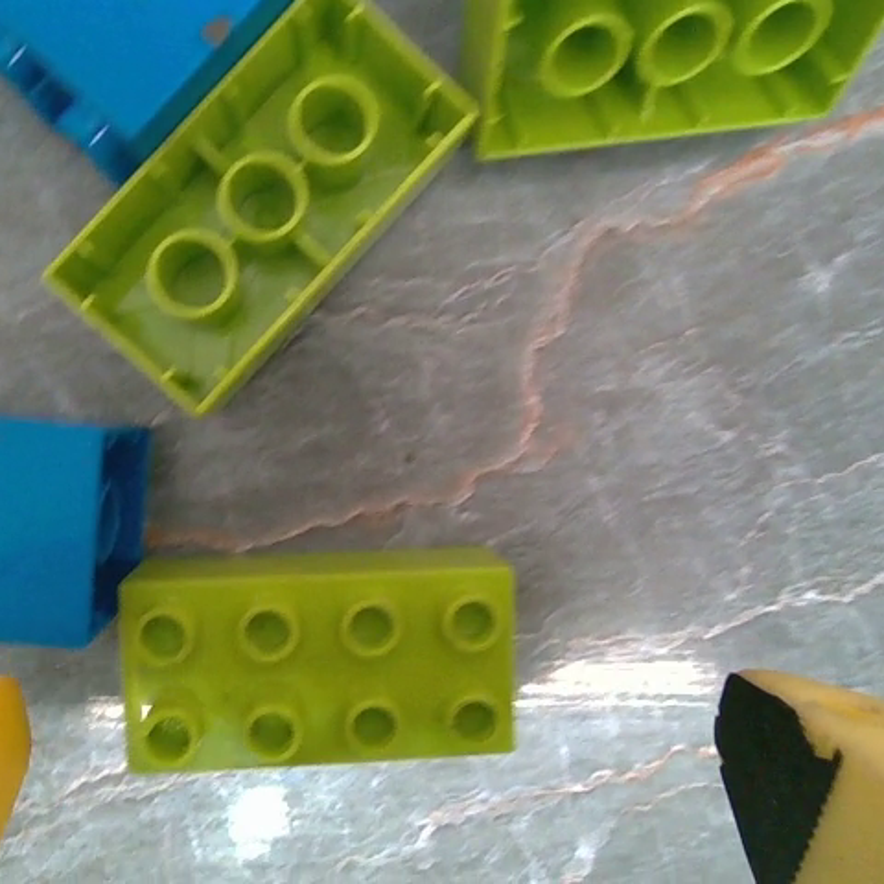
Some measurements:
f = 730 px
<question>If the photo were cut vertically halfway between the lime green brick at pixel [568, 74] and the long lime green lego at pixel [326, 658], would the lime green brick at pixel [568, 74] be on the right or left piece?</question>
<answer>Right.</answer>
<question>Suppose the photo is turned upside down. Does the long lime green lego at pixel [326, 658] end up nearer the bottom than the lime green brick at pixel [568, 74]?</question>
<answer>No.</answer>
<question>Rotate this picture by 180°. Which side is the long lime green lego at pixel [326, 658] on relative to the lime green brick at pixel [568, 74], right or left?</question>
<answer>Right.</answer>
